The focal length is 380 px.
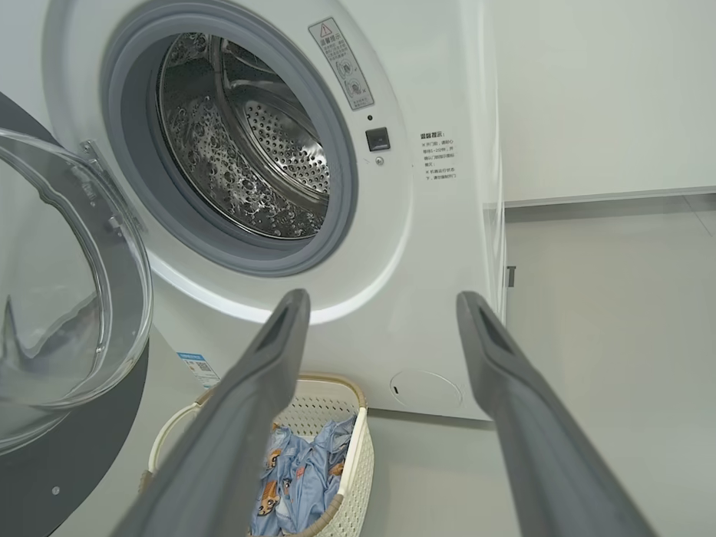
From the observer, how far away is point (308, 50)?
32.7cm

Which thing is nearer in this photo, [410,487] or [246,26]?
[246,26]

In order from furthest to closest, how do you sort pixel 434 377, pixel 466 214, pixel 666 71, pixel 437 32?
pixel 666 71 > pixel 434 377 > pixel 466 214 > pixel 437 32

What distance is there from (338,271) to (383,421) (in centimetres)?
29.3

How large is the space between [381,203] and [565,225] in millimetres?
763

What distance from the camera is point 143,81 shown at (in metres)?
0.43

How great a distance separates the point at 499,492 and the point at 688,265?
0.62 m

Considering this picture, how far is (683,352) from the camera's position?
579 mm

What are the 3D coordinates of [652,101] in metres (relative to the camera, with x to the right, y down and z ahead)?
(0.610, -0.346, 0.748)

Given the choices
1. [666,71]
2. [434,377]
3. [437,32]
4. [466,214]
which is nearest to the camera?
[437,32]

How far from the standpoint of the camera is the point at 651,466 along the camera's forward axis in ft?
1.51

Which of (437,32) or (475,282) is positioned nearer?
(437,32)

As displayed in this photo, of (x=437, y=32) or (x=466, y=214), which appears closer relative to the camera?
(x=437, y=32)

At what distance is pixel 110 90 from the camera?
0.40 metres

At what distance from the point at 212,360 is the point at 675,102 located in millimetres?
1038

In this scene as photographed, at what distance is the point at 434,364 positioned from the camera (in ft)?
1.64

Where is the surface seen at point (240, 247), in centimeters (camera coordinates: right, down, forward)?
(-16.6, -3.0, 53.3)

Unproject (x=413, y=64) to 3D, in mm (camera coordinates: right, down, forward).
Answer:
(43, -162, 294)

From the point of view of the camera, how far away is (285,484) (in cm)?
49.9

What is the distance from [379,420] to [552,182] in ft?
2.27

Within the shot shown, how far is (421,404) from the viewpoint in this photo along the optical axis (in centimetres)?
56.1

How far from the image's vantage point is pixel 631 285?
2.383 feet

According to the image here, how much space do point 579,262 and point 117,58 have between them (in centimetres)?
88.5
